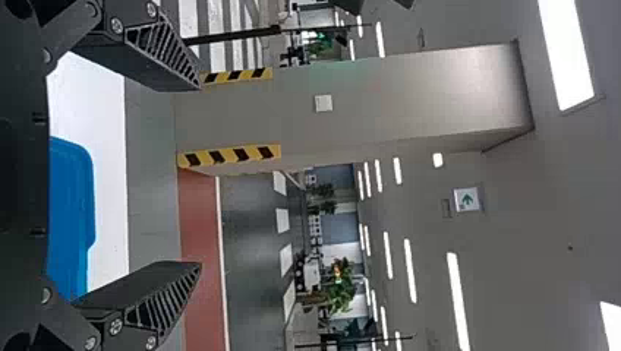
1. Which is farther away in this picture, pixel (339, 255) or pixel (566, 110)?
Pixel (339, 255)
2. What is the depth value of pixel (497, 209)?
Approx. 2.97 m
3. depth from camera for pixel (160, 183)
Approx. 2.16 m
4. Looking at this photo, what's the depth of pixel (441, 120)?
Approx. 2.37 m
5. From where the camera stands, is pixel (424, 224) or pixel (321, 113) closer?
Pixel (321, 113)
